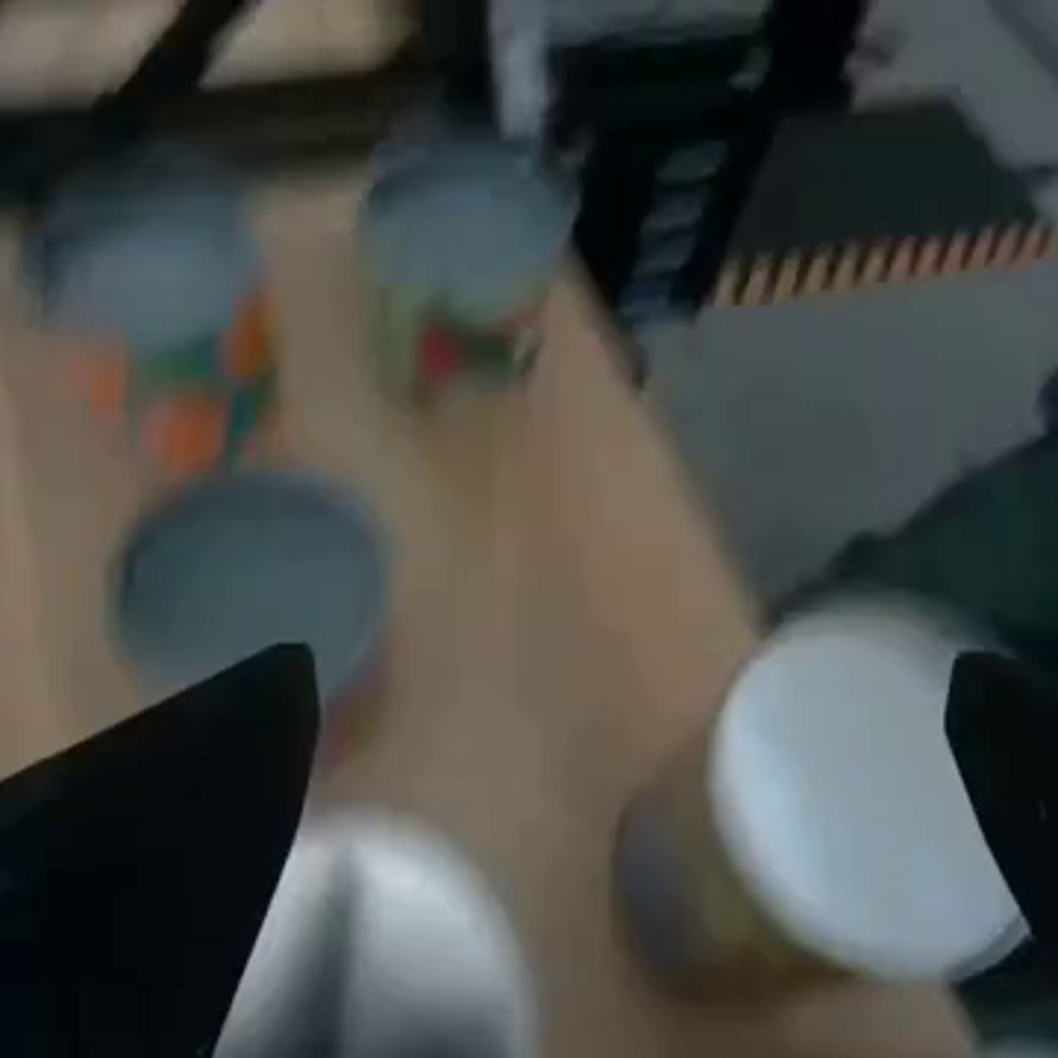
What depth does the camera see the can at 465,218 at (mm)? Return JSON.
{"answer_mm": 284}
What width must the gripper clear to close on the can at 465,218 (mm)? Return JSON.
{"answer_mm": 56}
